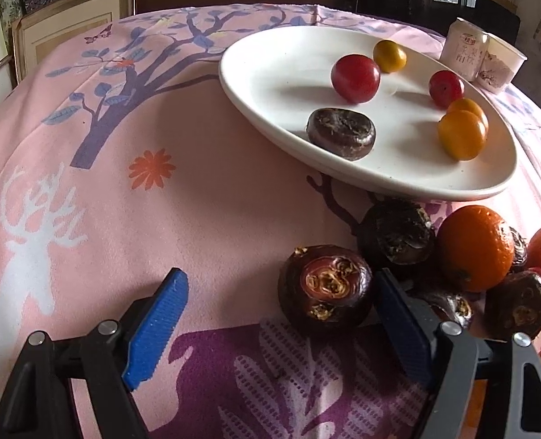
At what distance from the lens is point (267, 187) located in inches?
6.10

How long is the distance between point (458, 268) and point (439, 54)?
1.421 feet

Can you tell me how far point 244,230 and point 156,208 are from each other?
2.02 inches

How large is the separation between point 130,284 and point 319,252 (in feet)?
0.30

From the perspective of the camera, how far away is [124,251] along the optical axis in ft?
0.42

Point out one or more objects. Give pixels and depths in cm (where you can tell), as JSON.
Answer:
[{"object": "dark chestnut", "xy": [325, 286], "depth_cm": 10.3}, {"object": "white oval plate", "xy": [264, 104]}]

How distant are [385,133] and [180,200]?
14.8 cm

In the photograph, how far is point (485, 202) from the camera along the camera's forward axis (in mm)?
160

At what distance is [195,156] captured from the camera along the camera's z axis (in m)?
0.17

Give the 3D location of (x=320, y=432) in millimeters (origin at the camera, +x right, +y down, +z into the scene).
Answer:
(19, 88, 86)

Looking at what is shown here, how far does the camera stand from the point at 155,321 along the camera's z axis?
0.09m

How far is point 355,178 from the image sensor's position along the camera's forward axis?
0.406 feet

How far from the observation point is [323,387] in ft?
0.32

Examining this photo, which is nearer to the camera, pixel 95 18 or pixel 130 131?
pixel 130 131

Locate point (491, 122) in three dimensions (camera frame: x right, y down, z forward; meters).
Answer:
(0.204, -0.086, 0.181)

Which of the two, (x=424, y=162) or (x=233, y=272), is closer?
(x=233, y=272)

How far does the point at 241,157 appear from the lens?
0.547 ft

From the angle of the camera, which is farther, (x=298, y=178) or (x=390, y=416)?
(x=298, y=178)
